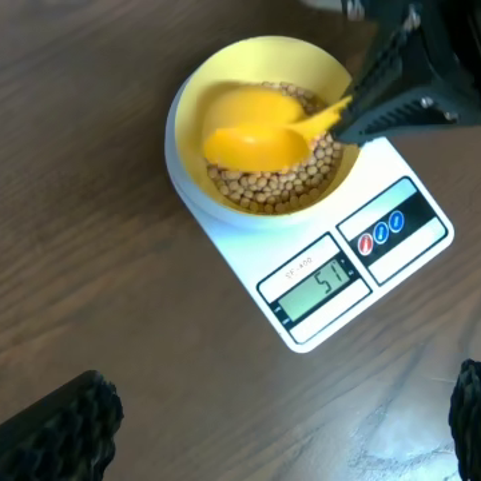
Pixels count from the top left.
From the wrist camera view, is the pale yellow bowl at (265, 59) on the gripper's left side? -> yes
What's the sideways correction so the jaws line up with the white scale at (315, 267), in meters? Tell me briefly. -> From here, 0.023 metres to the right.
Forward gap along the tool axis between gripper tips and the pale yellow bowl, in meters? Tell me briefly. -> That'd be 0.247 metres.
In the wrist cam, what up/down offset separates the end effector's pointing axis from the pale yellow bowl, in meters? Tell me briefly. -> 0.054 metres up relative to the gripper axis.
